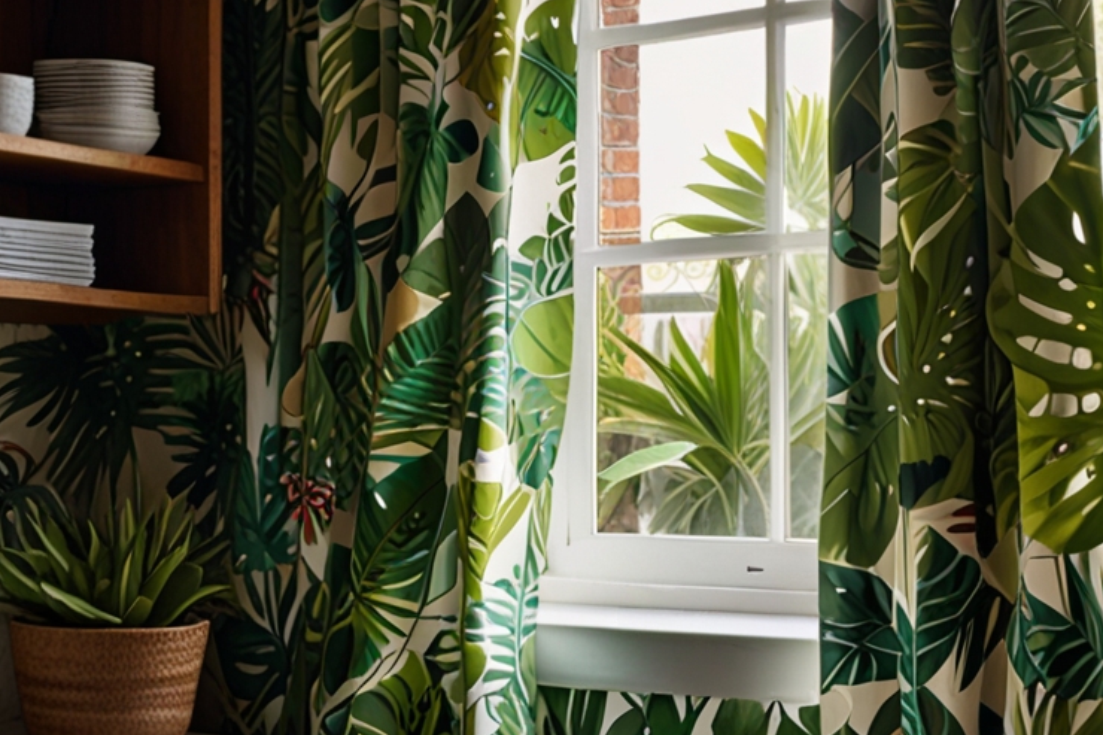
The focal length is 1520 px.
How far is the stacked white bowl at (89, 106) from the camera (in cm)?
195.2
